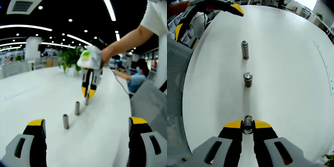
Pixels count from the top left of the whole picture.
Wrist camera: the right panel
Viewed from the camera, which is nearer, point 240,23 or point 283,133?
point 283,133

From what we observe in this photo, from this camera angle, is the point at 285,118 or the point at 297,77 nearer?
the point at 285,118

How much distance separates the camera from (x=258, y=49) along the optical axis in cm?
19.9

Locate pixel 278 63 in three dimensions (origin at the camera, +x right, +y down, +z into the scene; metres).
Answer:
(0.077, -0.057, 0.188)

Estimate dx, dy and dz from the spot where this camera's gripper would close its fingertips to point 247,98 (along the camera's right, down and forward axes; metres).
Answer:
(-0.007, -0.032, 0.040)

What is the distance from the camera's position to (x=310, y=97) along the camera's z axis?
0.536ft

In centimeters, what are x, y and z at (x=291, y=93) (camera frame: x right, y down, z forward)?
(10.6, 2.5, 16.7)

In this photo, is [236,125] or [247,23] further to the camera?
[247,23]

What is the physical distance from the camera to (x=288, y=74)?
0.18m

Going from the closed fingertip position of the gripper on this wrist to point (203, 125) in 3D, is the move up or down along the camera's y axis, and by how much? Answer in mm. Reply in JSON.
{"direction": "down", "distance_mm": 43}

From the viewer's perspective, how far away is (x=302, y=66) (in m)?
0.19

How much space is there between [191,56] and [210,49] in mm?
102

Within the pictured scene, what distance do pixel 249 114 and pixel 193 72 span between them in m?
0.21

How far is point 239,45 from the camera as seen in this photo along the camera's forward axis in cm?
20.3

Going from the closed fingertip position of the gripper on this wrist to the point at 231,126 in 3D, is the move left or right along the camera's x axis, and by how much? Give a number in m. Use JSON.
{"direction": "left", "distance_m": 0.023}

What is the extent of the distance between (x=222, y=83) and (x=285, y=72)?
16.7 cm

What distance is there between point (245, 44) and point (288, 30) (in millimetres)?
272

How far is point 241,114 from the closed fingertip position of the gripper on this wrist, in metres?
0.04

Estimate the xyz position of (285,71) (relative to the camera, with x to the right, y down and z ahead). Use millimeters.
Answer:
(96, -33, 182)

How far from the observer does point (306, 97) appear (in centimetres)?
16.4

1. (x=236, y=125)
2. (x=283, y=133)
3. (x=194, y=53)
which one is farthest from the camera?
(x=194, y=53)

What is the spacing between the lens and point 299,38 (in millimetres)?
227

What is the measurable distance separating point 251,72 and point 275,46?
122 millimetres

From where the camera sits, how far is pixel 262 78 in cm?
17.6

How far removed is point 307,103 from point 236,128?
201 mm

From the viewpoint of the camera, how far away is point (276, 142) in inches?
1.89

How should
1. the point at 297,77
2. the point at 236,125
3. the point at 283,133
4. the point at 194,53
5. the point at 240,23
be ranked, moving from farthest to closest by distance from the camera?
1. the point at 240,23
2. the point at 194,53
3. the point at 297,77
4. the point at 283,133
5. the point at 236,125
